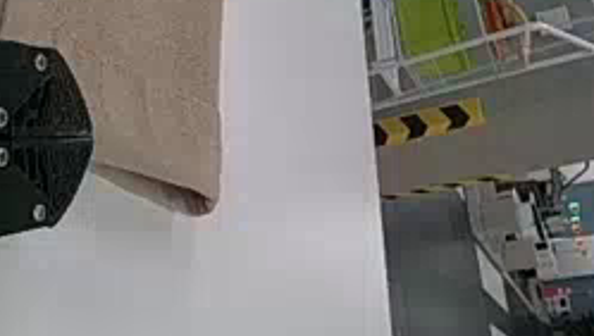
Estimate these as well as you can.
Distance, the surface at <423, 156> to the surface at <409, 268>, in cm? 135.7 centimetres
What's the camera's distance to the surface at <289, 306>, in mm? 421 millimetres
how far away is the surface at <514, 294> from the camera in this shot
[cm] 895.7 centimetres
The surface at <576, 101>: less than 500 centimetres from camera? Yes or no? Yes
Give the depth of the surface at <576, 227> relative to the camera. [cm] 1234.6 centimetres
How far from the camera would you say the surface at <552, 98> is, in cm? 221.3 centimetres
